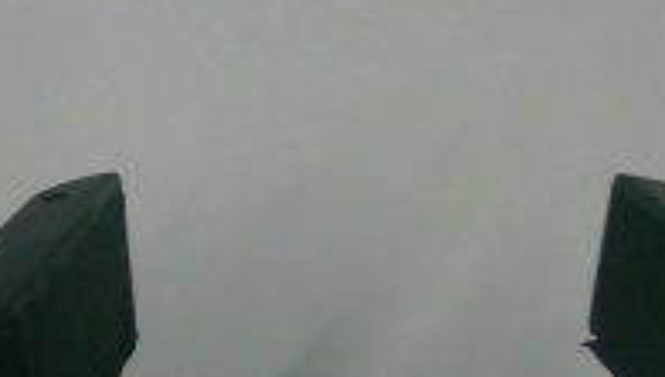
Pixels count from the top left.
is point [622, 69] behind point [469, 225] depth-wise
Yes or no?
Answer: yes
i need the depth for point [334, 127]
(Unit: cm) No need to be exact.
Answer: 16 cm
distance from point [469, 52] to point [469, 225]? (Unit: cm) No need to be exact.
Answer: 5 cm
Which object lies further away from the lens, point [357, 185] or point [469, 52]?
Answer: point [469, 52]
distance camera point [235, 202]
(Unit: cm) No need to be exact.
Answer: 15 cm
